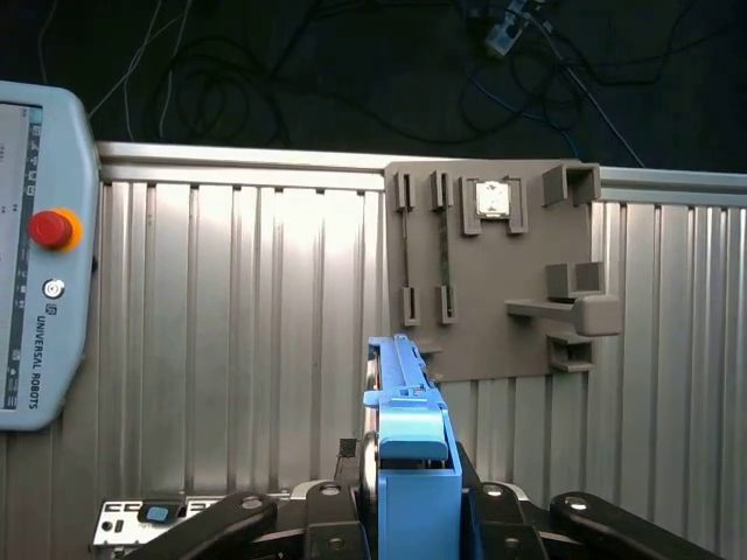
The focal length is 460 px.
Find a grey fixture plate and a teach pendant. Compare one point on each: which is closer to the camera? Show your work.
Grey fixture plate: pixel (490, 267), depth ≈ 45.9 cm
Teach pendant: pixel (36, 256), depth ≈ 39.0 cm
Compare the depths: 39.0 < 45.9
Closer to the camera: teach pendant
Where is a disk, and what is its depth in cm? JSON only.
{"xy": [370, 473], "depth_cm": 11.3}
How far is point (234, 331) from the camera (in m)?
0.440
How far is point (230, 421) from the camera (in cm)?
44.0
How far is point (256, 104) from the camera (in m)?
1.216
